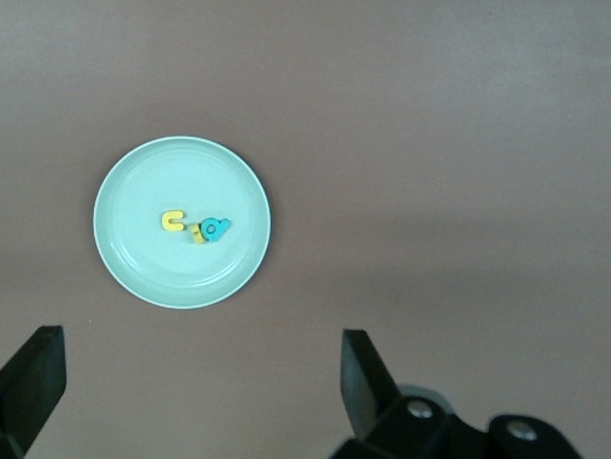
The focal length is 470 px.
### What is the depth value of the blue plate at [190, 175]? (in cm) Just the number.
54.0

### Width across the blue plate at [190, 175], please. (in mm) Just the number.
198

